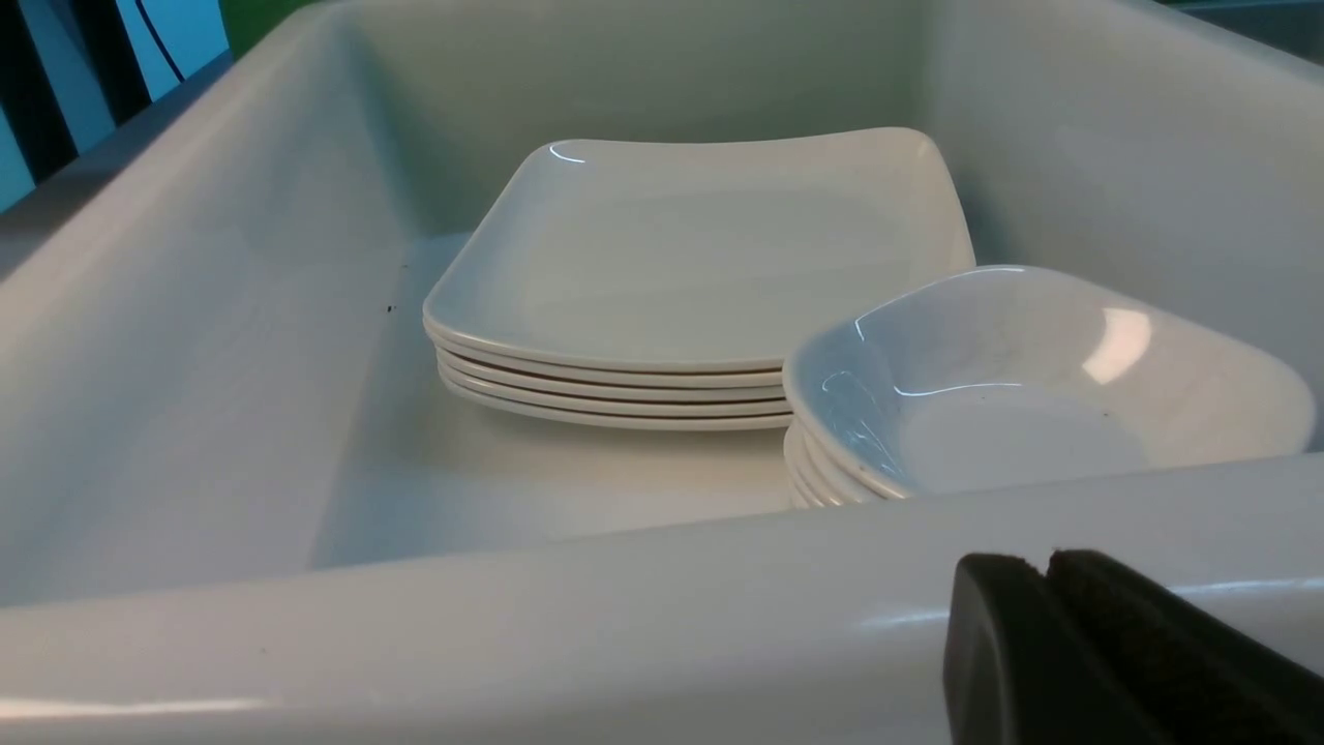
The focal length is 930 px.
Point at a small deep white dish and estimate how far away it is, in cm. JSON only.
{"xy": [1009, 379], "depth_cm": 29.9}
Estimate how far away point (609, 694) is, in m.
0.134
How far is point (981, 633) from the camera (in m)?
0.102
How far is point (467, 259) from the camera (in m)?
0.444
